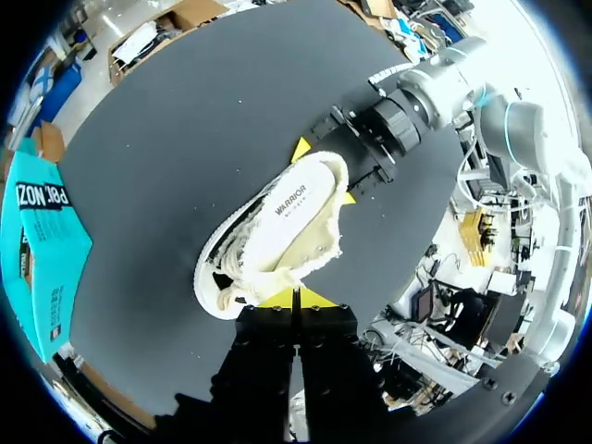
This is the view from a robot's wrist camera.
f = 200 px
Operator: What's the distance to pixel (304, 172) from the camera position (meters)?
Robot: 0.252
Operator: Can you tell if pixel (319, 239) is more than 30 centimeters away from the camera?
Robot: no
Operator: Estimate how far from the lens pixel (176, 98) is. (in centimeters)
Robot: 21.8
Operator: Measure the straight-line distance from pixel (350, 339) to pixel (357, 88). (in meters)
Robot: 0.396
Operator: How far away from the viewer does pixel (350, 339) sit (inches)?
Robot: 2.6
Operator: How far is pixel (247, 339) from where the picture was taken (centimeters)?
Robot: 6.7
